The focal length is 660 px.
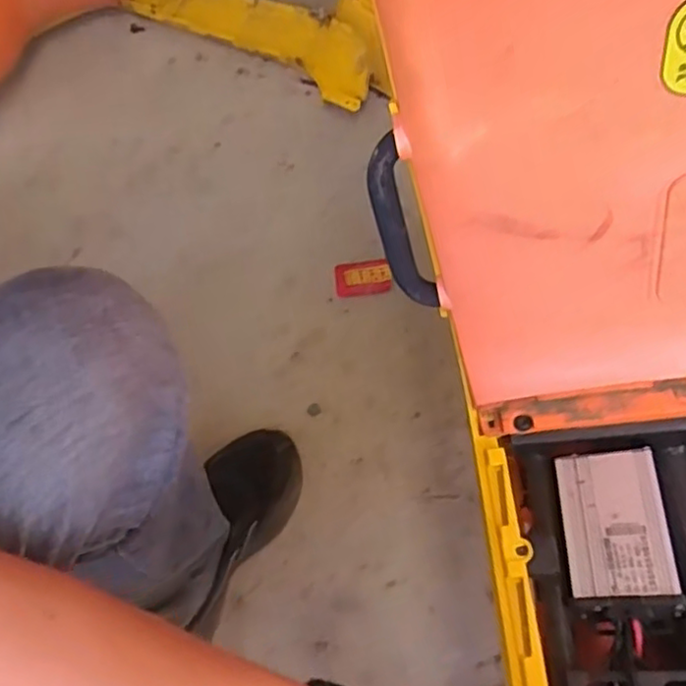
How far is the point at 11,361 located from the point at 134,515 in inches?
4.10

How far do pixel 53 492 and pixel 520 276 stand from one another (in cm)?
30.9

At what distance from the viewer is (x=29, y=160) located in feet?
3.159

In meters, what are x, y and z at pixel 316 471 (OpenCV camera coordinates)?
(-0.029, 0.142, 0.731)

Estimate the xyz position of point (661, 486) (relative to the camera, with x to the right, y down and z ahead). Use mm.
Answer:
(227, 102, 470)

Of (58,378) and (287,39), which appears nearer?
(58,378)

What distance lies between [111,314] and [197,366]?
51.3cm

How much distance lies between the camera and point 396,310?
79.8 cm

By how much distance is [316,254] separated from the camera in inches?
33.25

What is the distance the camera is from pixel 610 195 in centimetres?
36.8

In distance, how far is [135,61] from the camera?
1021mm

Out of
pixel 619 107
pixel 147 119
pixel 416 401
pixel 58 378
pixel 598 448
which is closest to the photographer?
pixel 58 378

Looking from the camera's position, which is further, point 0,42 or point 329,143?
point 0,42

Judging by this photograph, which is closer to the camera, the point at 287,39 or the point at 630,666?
the point at 630,666

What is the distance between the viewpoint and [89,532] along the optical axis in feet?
0.947

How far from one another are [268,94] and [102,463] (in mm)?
822

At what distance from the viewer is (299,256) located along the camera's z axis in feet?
2.787

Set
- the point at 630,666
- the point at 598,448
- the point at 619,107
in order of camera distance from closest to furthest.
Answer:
the point at 619,107 → the point at 630,666 → the point at 598,448

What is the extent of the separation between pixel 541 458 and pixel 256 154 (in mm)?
614

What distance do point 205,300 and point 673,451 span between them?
1.835 feet

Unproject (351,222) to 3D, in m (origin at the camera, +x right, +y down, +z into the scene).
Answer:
(0.011, -0.154, 0.847)

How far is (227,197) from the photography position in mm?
910

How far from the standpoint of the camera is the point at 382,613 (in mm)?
677
